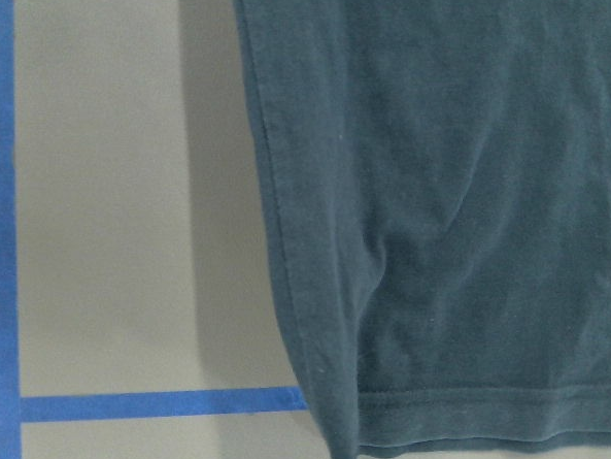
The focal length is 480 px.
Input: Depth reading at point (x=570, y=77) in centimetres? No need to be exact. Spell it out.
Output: twenty centimetres
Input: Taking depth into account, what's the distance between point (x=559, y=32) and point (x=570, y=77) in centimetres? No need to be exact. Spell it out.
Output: two centimetres
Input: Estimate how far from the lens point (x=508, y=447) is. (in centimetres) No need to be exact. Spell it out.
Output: twenty-one centimetres
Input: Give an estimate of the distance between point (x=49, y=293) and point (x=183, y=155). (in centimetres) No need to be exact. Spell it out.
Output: seven centimetres
